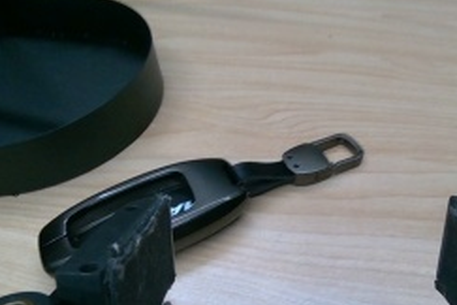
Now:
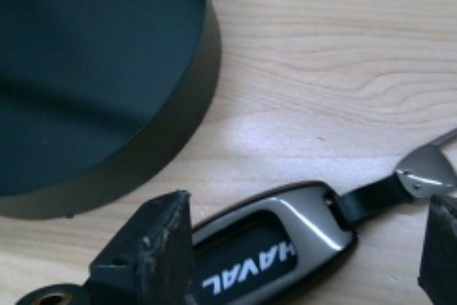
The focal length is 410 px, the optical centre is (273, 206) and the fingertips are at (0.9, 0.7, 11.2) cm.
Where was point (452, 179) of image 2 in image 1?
[324, 164]
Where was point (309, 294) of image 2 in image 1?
[205, 243]
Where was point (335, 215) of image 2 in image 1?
[230, 178]
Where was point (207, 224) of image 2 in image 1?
[122, 184]
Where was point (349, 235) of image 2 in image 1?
[238, 189]
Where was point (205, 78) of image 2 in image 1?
[145, 101]
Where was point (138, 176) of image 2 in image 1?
[80, 162]
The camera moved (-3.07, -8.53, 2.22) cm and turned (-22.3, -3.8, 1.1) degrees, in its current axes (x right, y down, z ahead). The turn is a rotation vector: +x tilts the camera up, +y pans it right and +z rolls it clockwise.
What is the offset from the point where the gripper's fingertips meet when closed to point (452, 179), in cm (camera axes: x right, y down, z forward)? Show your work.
Match in image 1: (324, 164)
Lens distortion: small
With the camera's turn undone = (324, 164) rotated by (22.3, 3.8, -1.1) degrees = (358, -17)
Parallax in y = -17 - 179 = -196 px
Pixels from centre = -17 - 206 = -223 px
Depth = (focal length × move down - pixels from centre × move ahead) / parallax = (410 × (-8.53) - (-223) × 2.22) / (-196) = (-3497.3 - (-495.06)) / (-196) = -3002.24 / (-196) = 15.3 cm
Right of the camera = (x - centre x) × depth / focal length = (452 - 273) × 15.3 / 410 = 6.7 cm
Down from the camera = (y - centre y) × depth / focal length = (179 - 206) × 15.3 / 410 = -1.0 cm
From the fingertips = (right, down, depth) - fingertips = (6.7, -1.0, 15.3) - (0.9, 0.7, 11.2) = (5.8, -1.7, 4.1) cm
Would closing now pinch that exact spot? no
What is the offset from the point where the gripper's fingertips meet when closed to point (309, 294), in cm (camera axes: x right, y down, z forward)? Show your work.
Match in image 1: (205, 243)
Lens distortion: small
With the camera's turn undone = (205, 243) rotated by (22.3, 3.8, -1.1) degrees = (230, 81)
Parallax in y = 81 - 294 = -213 px
Pixels from centre = 81 - 206 = -125 px
Depth = (focal length × move down - pixels from centre × move ahead) / parallax = (410 × (-8.53) - (-125) × 2.22) / (-213) = (-3497.3 - (-277.5)) / (-213) = -3219.8 / (-213) = 15.1 cm
Right of the camera = (x - centre x) × depth / focal length = (309 - 273) × 15.1 / 410 = 1.3 cm
Down from the camera = (y - centre y) × depth / focal length = (294 - 206) × 15.1 / 410 = 3.2 cm
From the fingertips = (right, down, depth) - fingertips = (1.3, 3.2, 15.1) - (0.9, 0.7, 11.2) = (0.4, 2.5, 3.9) cm
Would closing now pinch that exact spot? no
